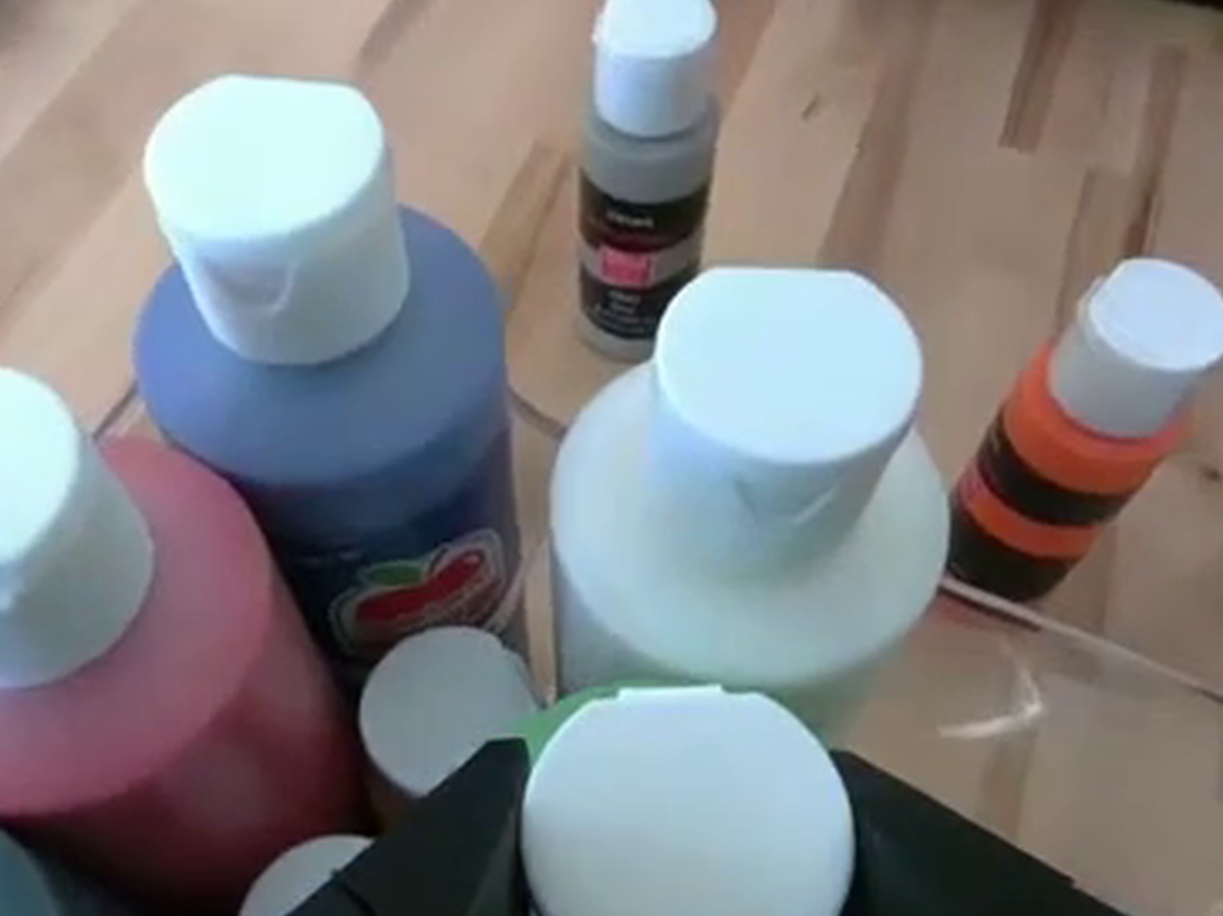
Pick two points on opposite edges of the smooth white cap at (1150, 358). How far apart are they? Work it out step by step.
Real size ≈ 2.5 cm
Edges: (1082, 302), (1192, 392)
Size in pixels = √((1192 - 1082)² + (392 - 302)²) = 142 px
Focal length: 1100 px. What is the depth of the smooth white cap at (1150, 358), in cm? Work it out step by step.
Depth = focal length · real size / size in pixels = 1100 · 2.5 / 142 = 19.4 cm
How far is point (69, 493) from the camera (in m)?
0.10
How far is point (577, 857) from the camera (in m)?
0.09
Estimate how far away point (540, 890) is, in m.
0.09
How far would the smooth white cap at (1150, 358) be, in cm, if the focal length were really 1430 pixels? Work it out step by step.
Depth = focal length · real size / size in pixels = 1430 · 2.5 / 142 = 25.2 cm
